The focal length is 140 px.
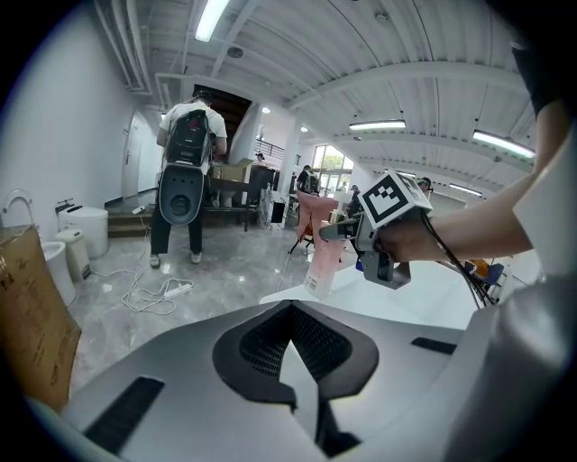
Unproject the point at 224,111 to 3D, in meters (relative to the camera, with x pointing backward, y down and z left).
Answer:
(-2.428, -2.869, 1.550)

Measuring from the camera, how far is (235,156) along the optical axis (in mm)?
3241

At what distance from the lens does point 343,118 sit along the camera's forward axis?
2.58 m

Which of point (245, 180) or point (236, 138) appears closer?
point (245, 180)

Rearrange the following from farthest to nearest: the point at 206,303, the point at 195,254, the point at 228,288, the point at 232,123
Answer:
the point at 232,123
the point at 195,254
the point at 228,288
the point at 206,303

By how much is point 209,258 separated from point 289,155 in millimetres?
2787

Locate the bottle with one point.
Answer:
[322,266]

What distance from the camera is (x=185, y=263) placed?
45.43 inches

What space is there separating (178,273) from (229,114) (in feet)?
11.93

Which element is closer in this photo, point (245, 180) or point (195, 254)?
point (195, 254)

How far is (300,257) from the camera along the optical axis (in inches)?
74.36

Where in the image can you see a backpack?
(184, 180)

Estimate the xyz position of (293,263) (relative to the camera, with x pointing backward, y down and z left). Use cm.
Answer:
(-169.3, 39.9, -5.5)

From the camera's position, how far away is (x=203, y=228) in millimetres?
2084

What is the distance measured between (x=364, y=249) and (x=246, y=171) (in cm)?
303.8

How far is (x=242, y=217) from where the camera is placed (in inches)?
116.90

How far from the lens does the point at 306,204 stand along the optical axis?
1.50 m

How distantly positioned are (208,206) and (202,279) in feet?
5.21

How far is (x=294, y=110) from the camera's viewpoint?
2.54 meters
